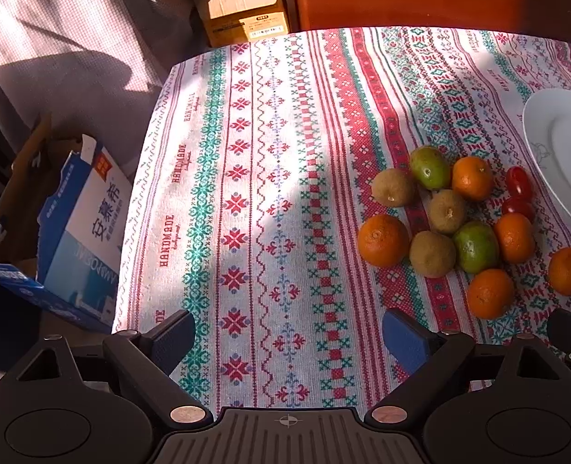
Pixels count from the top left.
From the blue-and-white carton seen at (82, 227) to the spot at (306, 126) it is 34.1 centimetres.
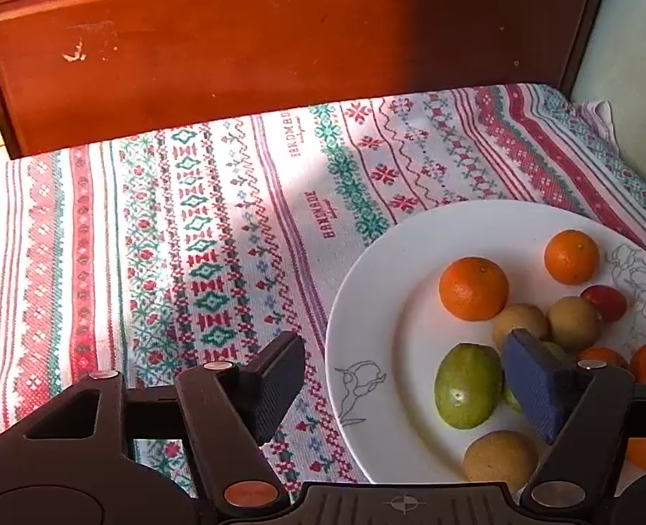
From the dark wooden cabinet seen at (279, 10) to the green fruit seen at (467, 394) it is 24.5 centimetres.
